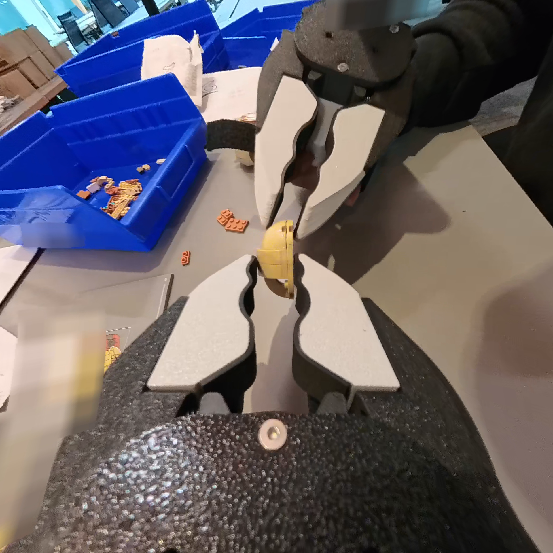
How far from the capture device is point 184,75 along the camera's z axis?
13.71 inches

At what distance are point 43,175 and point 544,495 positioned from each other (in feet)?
2.08

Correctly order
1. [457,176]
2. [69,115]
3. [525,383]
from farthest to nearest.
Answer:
[69,115] → [457,176] → [525,383]

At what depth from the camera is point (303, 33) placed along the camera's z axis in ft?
0.46

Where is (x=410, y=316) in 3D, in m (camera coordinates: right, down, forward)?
(0.095, 0.029, 0.165)

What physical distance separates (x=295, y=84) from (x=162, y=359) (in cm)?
16.6

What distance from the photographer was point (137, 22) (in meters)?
0.54

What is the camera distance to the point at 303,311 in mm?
102

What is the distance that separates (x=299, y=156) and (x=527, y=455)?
8.89 inches

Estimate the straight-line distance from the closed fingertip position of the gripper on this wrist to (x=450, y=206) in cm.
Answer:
17.1

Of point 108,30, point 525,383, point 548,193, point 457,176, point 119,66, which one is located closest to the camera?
point 525,383

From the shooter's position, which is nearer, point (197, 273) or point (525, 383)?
point (525, 383)

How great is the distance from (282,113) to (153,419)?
6.31 inches

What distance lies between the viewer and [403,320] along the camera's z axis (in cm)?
16.5

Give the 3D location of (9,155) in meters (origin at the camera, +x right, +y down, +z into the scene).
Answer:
(-0.400, -0.182, 0.348)

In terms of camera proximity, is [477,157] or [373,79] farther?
[477,157]

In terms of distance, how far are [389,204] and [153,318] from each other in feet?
0.82

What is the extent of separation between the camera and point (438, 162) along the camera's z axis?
0.23 meters

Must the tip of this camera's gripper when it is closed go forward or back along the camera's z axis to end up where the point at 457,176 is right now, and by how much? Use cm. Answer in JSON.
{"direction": "forward", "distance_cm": 7.4}

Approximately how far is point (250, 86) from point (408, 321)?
40.9cm

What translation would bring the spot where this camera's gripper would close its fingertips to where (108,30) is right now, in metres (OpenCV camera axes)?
(-2.581, -3.760, 3.416)

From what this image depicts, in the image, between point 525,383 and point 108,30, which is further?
point 108,30

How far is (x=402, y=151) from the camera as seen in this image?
252 millimetres

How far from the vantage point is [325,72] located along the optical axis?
0.14 meters

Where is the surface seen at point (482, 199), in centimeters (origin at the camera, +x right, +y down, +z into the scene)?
(17.6, -6.6, 19.8)

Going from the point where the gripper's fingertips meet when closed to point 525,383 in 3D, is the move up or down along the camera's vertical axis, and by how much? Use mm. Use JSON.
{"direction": "down", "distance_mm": 71}

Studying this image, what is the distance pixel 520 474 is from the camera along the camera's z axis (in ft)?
0.37
